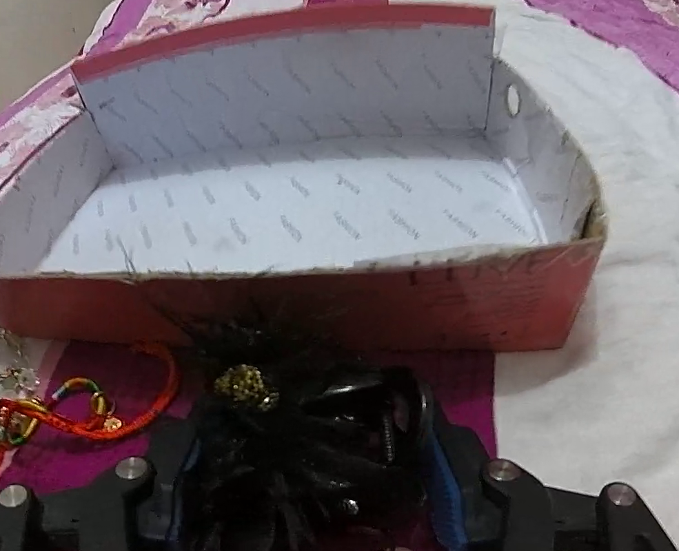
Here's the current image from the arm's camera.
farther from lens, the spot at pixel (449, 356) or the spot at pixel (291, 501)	the spot at pixel (449, 356)
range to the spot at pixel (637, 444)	10.2 cm
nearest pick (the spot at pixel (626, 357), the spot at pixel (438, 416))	the spot at pixel (438, 416)
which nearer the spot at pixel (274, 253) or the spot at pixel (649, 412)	the spot at pixel (649, 412)
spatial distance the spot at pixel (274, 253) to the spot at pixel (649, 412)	16.4 cm
